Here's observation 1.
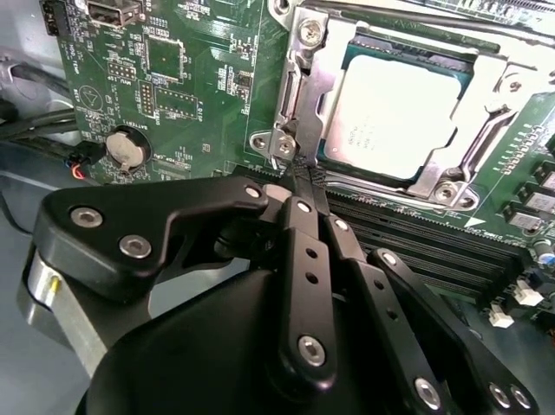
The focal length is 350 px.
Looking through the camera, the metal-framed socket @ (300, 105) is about 13.3 cm away.
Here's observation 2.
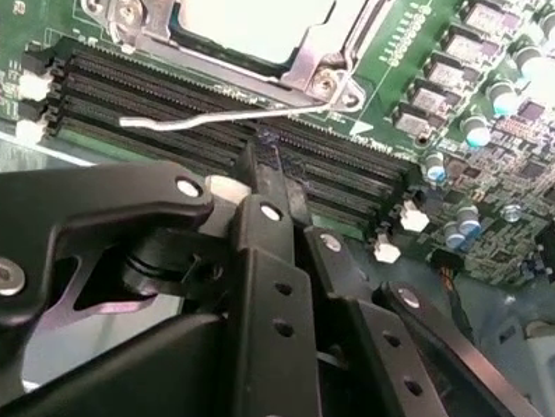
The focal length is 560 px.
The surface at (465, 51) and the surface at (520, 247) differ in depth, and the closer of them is the surface at (465, 51).
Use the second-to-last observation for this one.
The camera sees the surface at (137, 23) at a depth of 13.5 cm.
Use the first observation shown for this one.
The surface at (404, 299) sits 10.4 cm from the camera.
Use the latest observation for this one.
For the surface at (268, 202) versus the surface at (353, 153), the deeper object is the surface at (353, 153).
